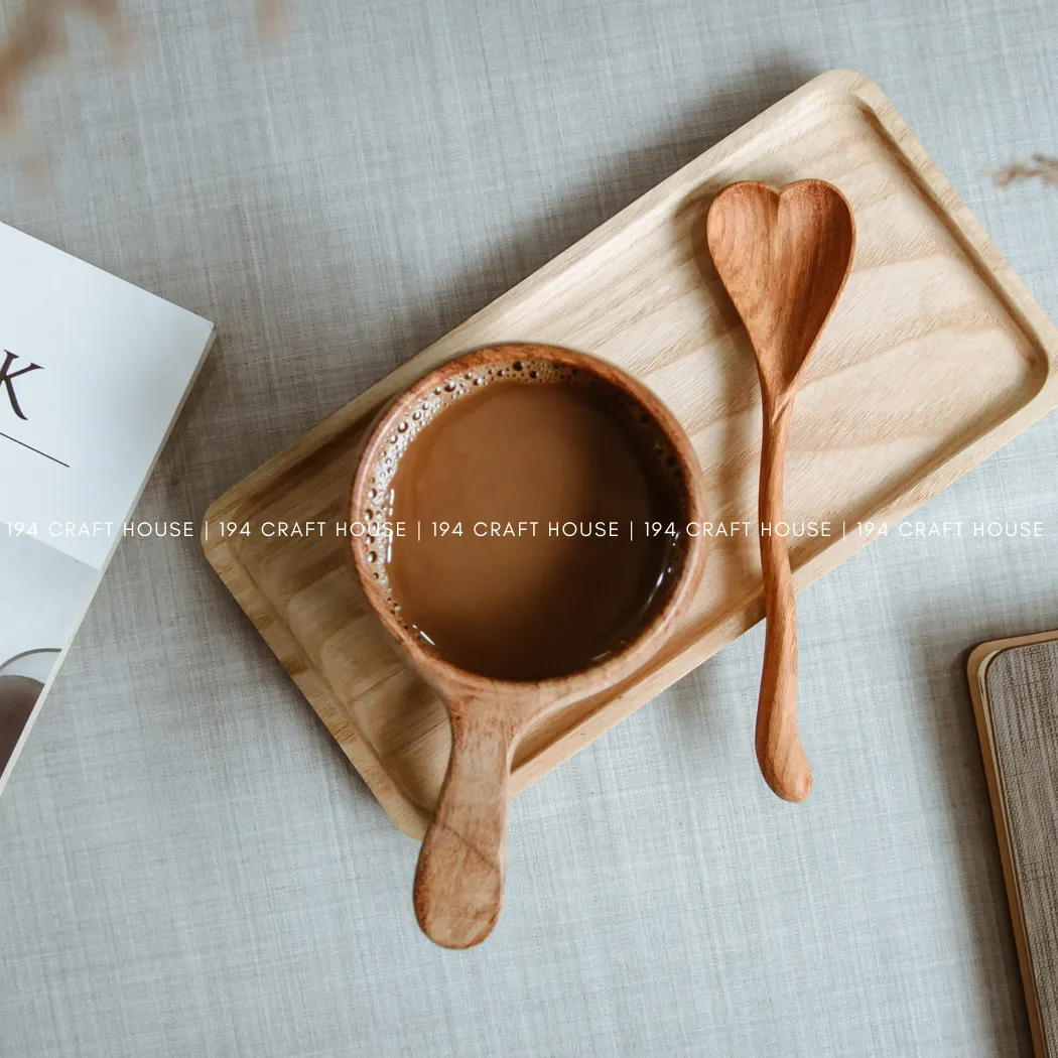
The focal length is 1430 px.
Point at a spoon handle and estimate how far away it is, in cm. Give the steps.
Pixel: (779, 622)
Endpoints: (766, 394), (782, 797)
Apparent size = sqrt((782 - 766)**2 + (797 - 394)**2) = 403 px
Real size ~ 11.0 cm
Distance from the camera = focal length * real size / apparent size = 1430 * 11.0 / 403 = 39.0 cm
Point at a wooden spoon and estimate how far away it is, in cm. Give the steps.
Pixel: (782, 333)
Endpoints: (778, 794), (790, 184)
Apparent size = sqrt((790 - 778)**2 + (794 - 184)**2) = 610 px
Real size ~ 16.6 cm
Distance from the camera = focal length * real size / apparent size = 1430 * 16.6 / 610 = 38.9 cm
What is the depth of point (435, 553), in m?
0.366
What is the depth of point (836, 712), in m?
0.421
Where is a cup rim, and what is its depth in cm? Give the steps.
Pixel: (691, 513)
Endpoints: (443, 364), (625, 675)
Apparent size = sqrt((625 - 443)**2 + (675 - 364)**2) = 360 px
Real size ~ 8.6 cm
Distance from the camera = focal length * real size / apparent size = 1430 * 8.6 / 360 = 34.2 cm
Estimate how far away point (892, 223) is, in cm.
39.9
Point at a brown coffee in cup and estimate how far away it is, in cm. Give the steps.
Pixel: (527, 521)
Endpoints: (495, 676), (558, 365)
Apparent size = sqrt((558 - 495)**2 + (676 - 365)**2) = 317 px
Real size ~ 8.1 cm
Distance from the camera = focal length * real size / apparent size = 1430 * 8.1 / 317 = 36.5 cm
